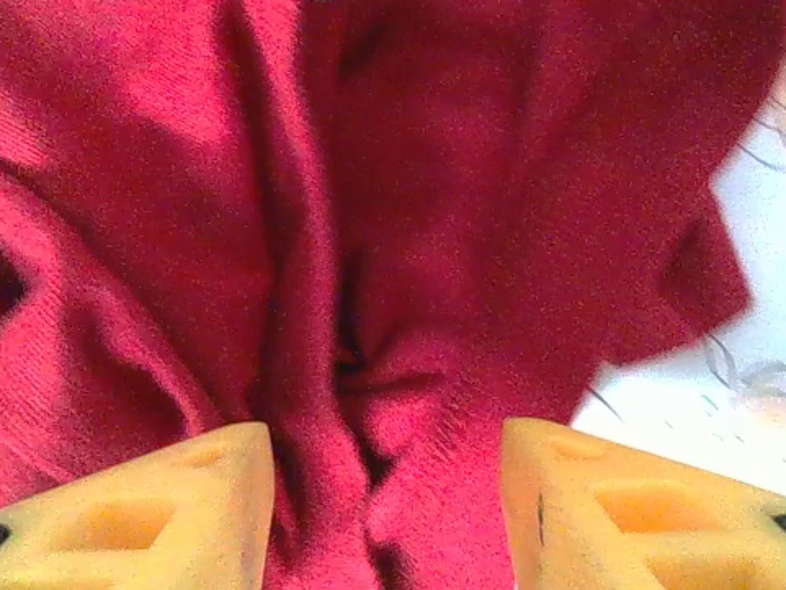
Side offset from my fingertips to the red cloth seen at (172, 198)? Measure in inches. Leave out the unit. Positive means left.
+1.5

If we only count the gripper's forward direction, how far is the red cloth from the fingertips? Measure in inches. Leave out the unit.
1.4

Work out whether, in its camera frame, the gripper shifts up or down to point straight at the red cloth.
up

